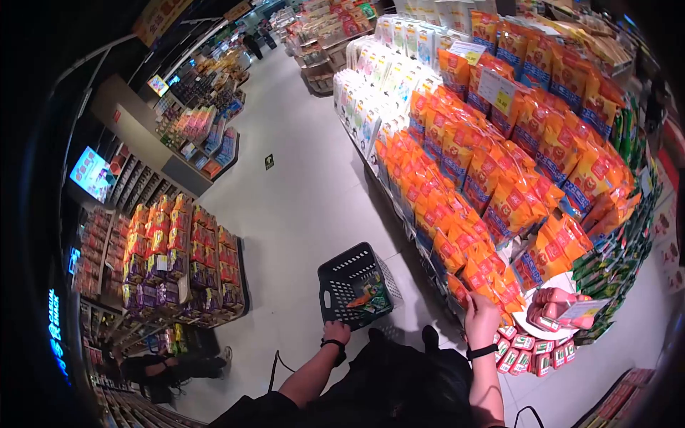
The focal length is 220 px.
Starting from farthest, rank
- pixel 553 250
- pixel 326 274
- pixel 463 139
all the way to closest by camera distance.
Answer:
1. pixel 326 274
2. pixel 463 139
3. pixel 553 250

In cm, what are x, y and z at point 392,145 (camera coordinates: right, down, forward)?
(13.3, -29.0, 86.7)

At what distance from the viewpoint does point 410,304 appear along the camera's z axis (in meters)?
1.507

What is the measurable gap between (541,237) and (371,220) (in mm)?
1608

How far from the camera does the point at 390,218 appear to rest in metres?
1.931

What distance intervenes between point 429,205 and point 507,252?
32.1 centimetres

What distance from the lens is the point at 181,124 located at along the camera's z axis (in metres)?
2.330

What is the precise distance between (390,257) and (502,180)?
4.353ft

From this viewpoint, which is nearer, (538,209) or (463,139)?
(538,209)

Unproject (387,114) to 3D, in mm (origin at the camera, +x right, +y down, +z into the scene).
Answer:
(128, -475, 951)

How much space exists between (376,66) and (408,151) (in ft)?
2.095

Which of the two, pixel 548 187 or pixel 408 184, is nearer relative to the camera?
pixel 548 187

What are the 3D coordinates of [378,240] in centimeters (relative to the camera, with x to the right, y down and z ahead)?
(15.4, 21.3, 186.4)

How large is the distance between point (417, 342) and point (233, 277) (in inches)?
68.89

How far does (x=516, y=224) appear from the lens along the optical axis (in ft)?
1.581

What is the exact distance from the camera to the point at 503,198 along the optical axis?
0.506m

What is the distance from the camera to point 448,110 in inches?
26.07

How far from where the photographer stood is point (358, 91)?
3.596 ft

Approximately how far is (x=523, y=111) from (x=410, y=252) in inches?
54.26

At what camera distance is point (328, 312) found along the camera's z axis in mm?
1150

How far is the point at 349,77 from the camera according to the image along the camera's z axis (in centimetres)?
119.2

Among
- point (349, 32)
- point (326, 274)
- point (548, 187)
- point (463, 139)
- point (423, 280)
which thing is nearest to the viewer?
point (548, 187)

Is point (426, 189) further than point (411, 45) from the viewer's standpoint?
No
